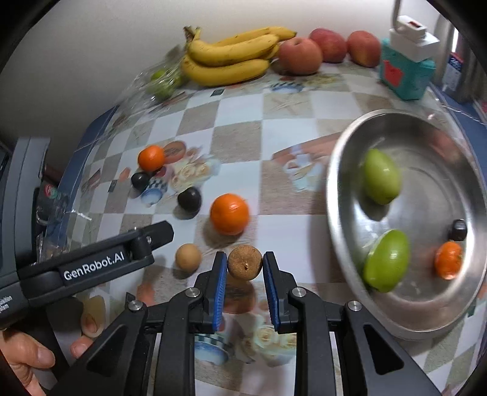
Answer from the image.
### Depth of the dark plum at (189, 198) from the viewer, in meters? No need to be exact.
I'd say 0.19 meters.

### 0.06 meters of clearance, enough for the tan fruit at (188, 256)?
yes

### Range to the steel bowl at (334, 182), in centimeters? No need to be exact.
Estimated at 14 centimeters.

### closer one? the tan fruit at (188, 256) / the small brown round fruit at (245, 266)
Pretty sure it's the small brown round fruit.

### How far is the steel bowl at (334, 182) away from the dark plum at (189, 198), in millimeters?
138 millimeters or so.

